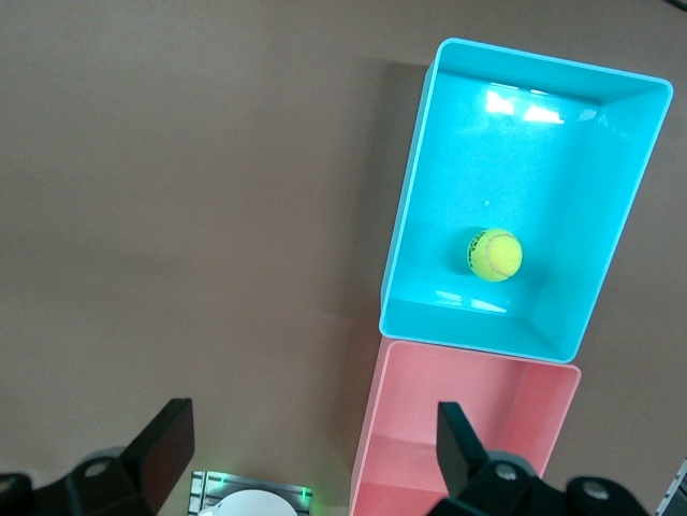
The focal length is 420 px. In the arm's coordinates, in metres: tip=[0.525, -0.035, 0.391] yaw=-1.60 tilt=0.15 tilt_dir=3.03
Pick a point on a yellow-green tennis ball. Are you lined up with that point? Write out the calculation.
Yellow-green tennis ball: pixel (493, 254)
Going straight down, the gripper lands at: (338, 225)
Error right in the picture ≈ 0.186 m
Error up in the picture ≈ -0.026 m
Picture right, in the arm's axes = (cos(yaw), sin(yaw)) = (cos(-1.60), sin(-1.60)) = (-0.029, -1.000)
Picture up, in the arm's axes = (-sin(yaw), cos(yaw)) = (1.000, -0.029)
Move = error right × picture right + error up × picture up = 0.186 × (-0.029, -1.000) + (-0.026) × (1.000, -0.029) = (-0.031, -0.185) m
Target = tip + move = (0.525, -0.035) + (-0.031, -0.185) = (0.494, -0.220) m
Length of the move = √((-0.031)² + (-0.185)²) = 0.188 m
Lined up (within 0.02 m)? 0.188 ≥ 0.02, so no
